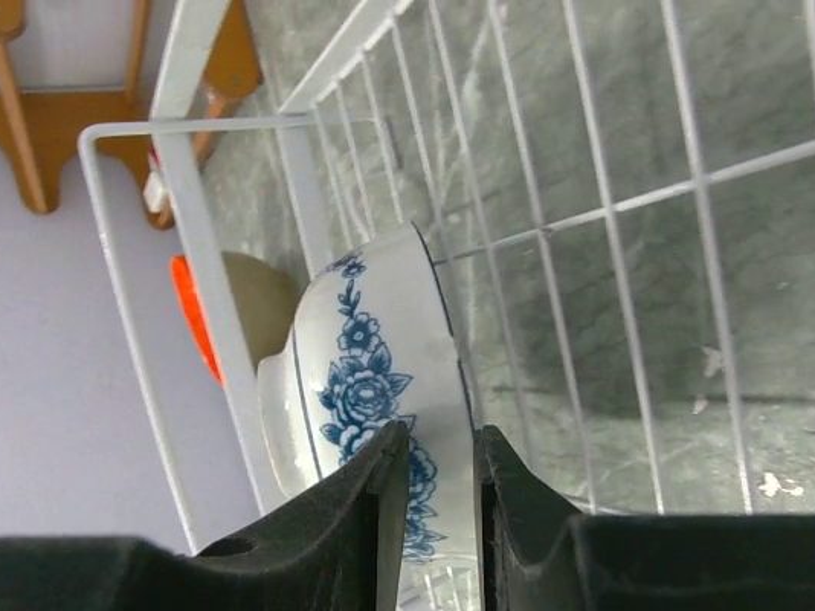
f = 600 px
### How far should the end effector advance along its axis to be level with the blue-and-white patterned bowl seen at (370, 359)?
2.2 centimeters

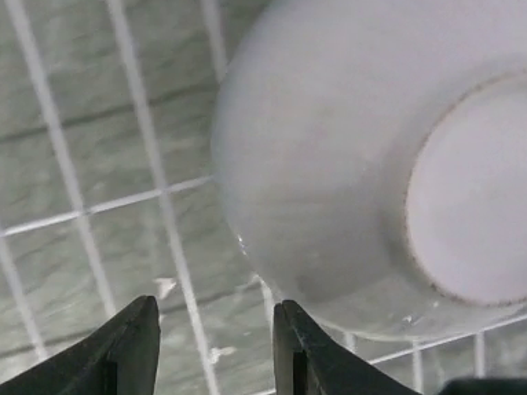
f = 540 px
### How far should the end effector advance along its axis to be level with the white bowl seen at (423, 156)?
1.5 centimeters

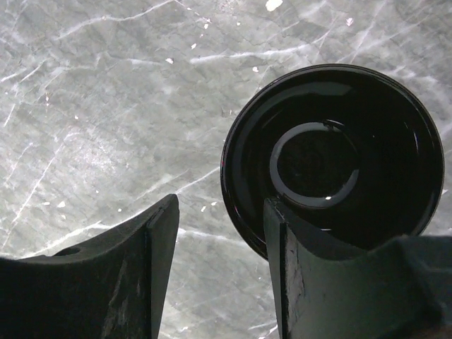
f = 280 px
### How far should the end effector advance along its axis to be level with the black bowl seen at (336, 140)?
4.7 centimeters

